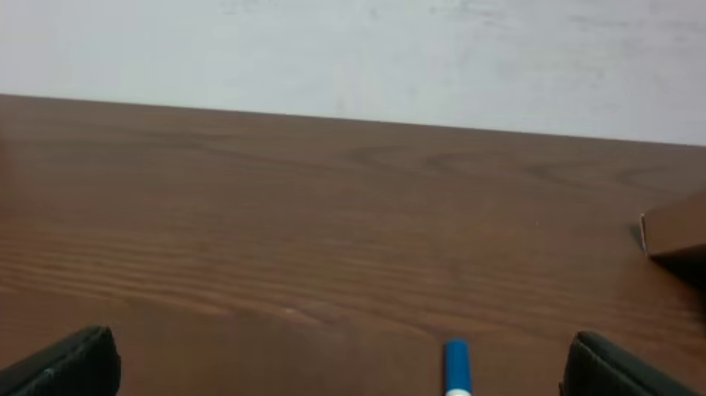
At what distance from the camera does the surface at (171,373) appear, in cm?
About 28.6 cm.

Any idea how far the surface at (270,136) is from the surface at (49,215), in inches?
About 9.8 in.

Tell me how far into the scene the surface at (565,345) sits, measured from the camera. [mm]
About 324 mm.

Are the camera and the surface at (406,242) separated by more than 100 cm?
No.

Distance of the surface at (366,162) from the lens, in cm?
About 52.6 cm.

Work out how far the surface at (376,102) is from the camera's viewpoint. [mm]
About 609 mm.

